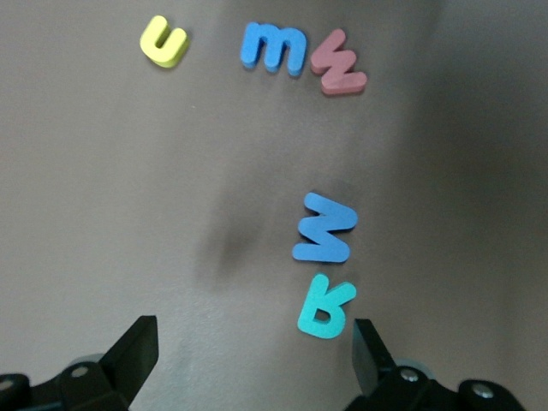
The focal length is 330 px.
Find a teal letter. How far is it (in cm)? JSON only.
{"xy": [324, 300], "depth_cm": 18.8}
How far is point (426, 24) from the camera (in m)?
0.19
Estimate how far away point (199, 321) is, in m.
0.20
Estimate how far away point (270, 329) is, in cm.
19.6
